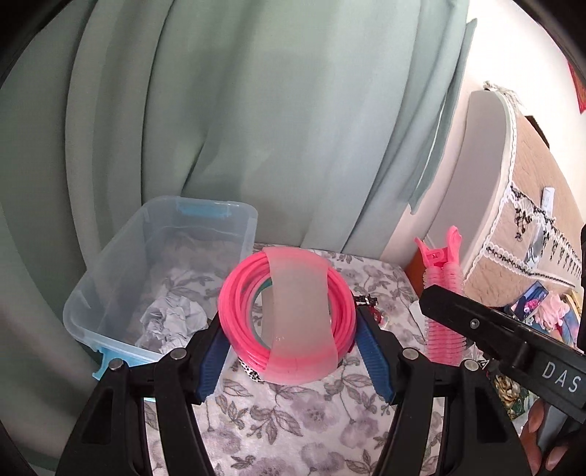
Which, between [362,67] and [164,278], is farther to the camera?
[164,278]

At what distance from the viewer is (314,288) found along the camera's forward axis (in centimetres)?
10.7

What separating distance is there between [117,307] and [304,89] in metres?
0.459

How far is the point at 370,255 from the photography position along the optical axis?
2.008 feet

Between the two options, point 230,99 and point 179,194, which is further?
point 179,194

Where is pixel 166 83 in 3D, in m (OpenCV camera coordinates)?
(-0.209, -0.283, 0.254)

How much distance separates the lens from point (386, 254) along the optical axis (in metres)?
0.626

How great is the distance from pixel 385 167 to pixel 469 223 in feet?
0.745

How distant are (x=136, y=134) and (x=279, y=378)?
400 mm

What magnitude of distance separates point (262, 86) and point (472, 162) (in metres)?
0.466

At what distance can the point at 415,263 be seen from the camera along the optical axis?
0.566 meters

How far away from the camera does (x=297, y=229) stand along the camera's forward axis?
538 millimetres

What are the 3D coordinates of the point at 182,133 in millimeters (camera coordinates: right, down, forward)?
(-200, -217, 338)

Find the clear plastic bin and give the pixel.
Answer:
[121,278]

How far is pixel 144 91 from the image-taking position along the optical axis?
9.23 inches

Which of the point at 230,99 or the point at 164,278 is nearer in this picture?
the point at 230,99

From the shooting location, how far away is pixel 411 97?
328 millimetres

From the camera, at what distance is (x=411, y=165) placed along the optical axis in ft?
1.351
